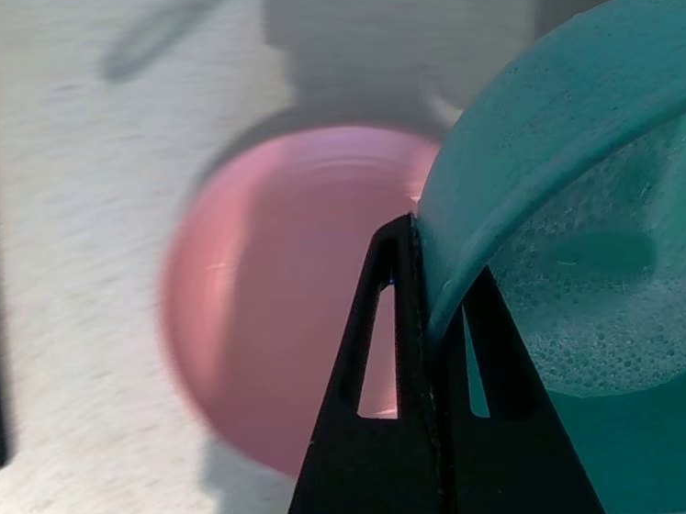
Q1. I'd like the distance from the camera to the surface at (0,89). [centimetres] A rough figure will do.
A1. 30cm

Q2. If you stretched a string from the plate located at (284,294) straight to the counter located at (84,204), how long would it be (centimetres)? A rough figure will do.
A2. 11cm

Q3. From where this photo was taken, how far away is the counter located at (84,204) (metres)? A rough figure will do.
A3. 0.32m

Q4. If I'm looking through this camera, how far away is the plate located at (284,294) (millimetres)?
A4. 326mm

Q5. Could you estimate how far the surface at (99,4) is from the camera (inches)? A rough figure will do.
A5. 11in

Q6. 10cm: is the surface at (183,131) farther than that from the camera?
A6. yes

